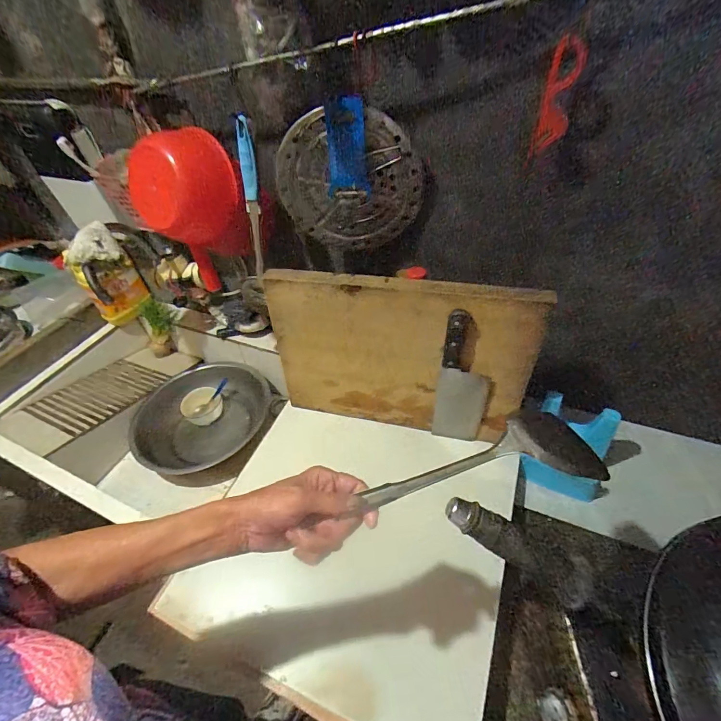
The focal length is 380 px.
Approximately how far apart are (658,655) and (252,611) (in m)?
0.52

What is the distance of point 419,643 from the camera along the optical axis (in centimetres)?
53.6

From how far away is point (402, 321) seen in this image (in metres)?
0.61

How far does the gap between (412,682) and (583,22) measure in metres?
0.80

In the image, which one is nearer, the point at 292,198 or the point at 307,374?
the point at 292,198

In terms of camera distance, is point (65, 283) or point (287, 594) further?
point (65, 283)

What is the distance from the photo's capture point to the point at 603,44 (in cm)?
41.0

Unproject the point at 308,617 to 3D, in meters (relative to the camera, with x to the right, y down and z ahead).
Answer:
(-0.077, 0.380, 0.562)

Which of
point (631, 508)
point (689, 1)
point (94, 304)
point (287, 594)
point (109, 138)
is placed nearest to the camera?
point (689, 1)

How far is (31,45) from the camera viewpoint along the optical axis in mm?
765

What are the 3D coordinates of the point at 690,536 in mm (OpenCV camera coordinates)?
(384, 205, 443)

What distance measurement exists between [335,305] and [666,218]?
1.589 ft

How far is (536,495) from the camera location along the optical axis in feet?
2.27

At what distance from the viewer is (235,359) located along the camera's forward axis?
1202 mm

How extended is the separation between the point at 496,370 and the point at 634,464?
368mm

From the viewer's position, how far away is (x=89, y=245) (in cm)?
78.5

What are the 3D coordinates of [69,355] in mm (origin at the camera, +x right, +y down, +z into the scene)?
(-901, -14, 1178)

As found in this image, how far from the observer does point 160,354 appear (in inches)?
48.18

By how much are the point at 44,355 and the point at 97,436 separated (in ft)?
1.38

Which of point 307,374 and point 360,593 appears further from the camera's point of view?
point 307,374

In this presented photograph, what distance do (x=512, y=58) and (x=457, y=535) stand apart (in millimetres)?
652

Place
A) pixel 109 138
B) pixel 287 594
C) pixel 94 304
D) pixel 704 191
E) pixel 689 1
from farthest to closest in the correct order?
pixel 94 304, pixel 109 138, pixel 287 594, pixel 704 191, pixel 689 1

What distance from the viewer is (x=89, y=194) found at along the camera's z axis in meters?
0.91
